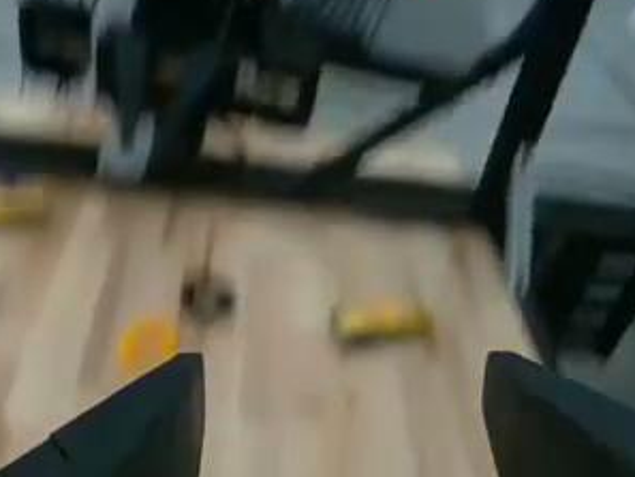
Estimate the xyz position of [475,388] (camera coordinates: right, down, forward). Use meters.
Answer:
(0.136, 0.130, 0.604)

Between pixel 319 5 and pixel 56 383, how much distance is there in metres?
0.779

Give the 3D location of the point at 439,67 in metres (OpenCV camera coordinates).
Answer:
(0.176, -0.249, 1.025)

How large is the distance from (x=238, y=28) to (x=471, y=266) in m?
0.412

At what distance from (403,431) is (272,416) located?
10.4cm

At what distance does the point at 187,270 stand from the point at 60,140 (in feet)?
0.819

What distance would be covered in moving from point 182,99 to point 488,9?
3.346 ft

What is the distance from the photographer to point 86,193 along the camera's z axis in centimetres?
73.4

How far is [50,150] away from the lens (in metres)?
0.759

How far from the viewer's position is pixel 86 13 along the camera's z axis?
1.366ft

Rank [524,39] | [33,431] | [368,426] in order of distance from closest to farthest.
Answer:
[33,431] → [368,426] → [524,39]

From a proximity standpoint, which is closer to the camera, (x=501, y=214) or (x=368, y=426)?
(x=368, y=426)

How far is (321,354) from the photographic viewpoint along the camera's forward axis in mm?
605

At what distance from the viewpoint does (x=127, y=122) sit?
0.397 metres

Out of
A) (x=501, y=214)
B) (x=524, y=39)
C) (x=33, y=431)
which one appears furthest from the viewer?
(x=501, y=214)

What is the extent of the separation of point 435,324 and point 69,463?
613 millimetres

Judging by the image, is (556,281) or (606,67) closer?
(556,281)

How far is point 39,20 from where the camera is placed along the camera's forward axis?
41.7cm

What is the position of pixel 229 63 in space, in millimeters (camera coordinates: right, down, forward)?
(-54, -107, 425)

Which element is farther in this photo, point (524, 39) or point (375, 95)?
point (375, 95)

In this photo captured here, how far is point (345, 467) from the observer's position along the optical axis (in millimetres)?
513

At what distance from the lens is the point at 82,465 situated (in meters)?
0.066

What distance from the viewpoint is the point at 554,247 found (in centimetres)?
82.5
